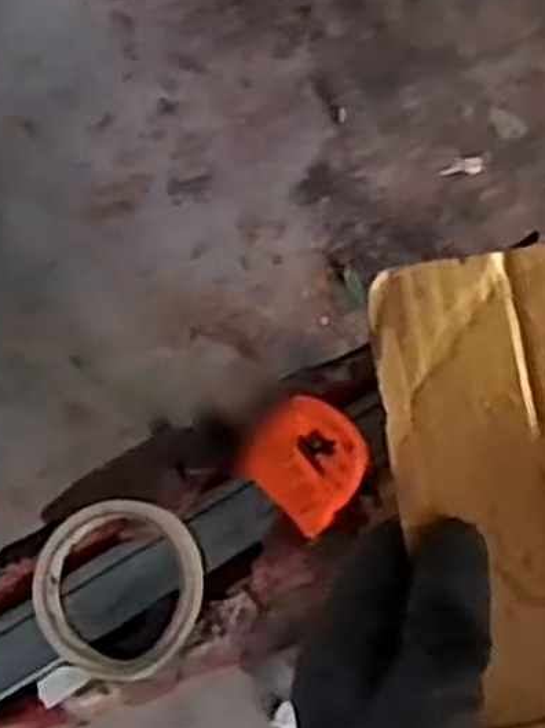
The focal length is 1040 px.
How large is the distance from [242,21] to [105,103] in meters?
0.24

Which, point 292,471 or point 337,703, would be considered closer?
point 337,703

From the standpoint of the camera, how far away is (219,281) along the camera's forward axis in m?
1.35

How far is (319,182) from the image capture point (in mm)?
1435

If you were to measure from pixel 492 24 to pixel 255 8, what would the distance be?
34.0 centimetres

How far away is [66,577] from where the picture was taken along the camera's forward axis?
1.931 ft

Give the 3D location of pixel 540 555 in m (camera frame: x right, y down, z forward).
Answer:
(0.081, 0.058, 0.316)

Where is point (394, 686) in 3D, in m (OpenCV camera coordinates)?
(0.034, 0.088, 0.286)

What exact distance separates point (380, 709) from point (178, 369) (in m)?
1.07

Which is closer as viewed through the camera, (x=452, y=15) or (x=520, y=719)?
(x=520, y=719)

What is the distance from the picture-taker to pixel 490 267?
32.4cm

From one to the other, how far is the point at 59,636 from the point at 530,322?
1.138ft

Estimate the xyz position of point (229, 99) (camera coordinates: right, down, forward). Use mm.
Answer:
(-63, -386, 1518)

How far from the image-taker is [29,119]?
1557 mm

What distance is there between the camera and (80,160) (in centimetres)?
152.6

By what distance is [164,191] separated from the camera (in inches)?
57.73

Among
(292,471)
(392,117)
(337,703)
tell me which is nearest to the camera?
(337,703)

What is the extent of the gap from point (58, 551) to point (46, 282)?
97.5cm

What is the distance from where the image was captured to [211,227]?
4.708ft

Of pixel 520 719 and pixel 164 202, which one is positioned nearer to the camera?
pixel 520 719

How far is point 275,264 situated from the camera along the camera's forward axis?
1372 millimetres

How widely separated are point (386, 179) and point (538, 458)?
1.15 m

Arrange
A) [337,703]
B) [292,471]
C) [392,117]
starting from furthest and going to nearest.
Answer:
1. [392,117]
2. [292,471]
3. [337,703]
